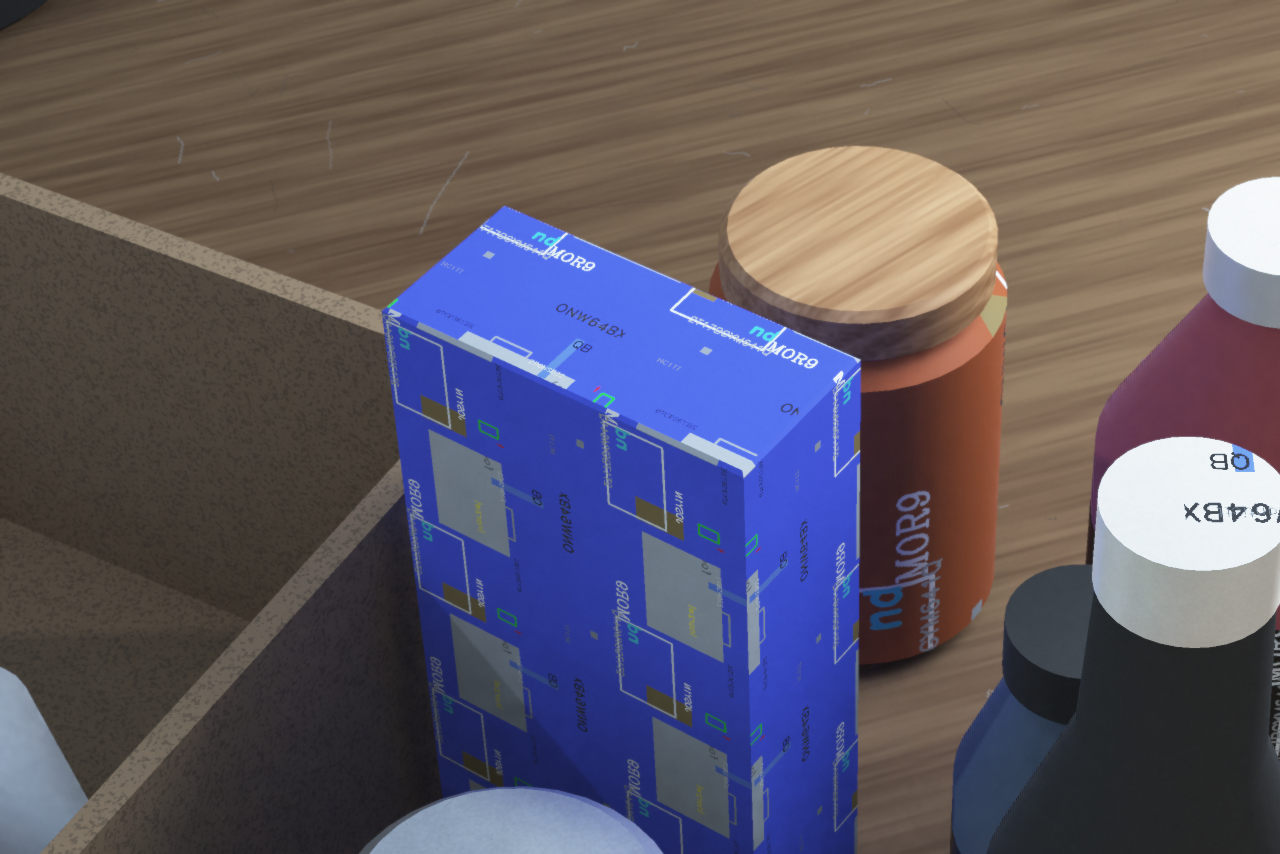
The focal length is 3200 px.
> Need to know how much deeper the spot at pixel 454,209 is than the spot at pixel 729,664.
12.5 in
> How far does the camera sit from the spot at pixel 964,851?
24.9 in
> What is the distance between the camera and the jar at 924,352?
28.5 in
> Need the camera-distance difference: the spot at pixel 34,637 minus the spot at pixel 1193,473.
11.9 in
> What distance is the spot at pixel 741,651 from the camera at?
23.9 in
